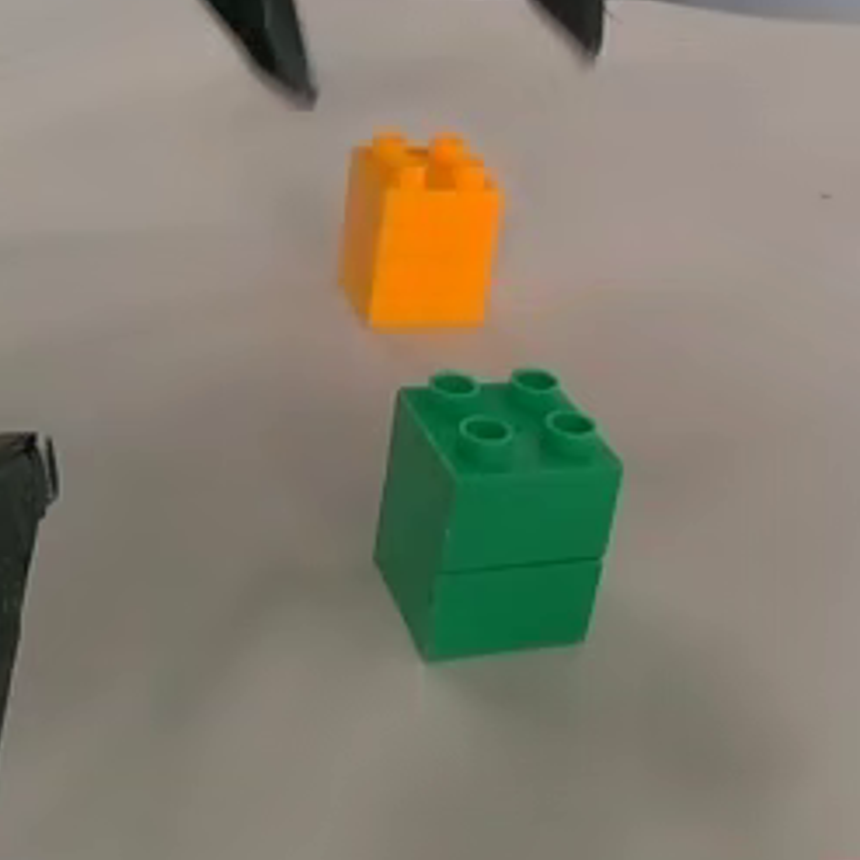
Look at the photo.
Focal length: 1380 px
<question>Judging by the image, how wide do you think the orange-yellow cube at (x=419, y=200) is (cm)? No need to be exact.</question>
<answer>4 centimetres</answer>
